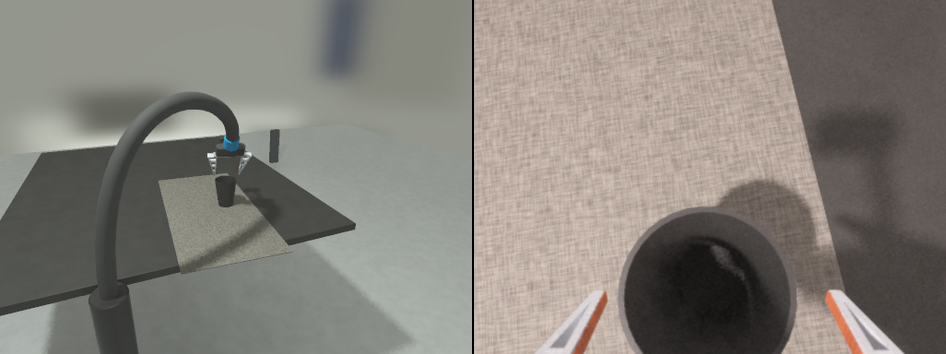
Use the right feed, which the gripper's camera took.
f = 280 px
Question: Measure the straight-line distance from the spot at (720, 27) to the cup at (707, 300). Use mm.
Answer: 257 mm.

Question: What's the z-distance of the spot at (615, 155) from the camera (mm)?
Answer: 261 mm.

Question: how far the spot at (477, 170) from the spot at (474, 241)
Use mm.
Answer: 66 mm.

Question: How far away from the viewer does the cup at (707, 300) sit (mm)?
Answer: 220 mm.

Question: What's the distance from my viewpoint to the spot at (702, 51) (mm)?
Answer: 287 mm.

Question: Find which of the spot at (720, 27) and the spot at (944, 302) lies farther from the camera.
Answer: The spot at (720, 27).

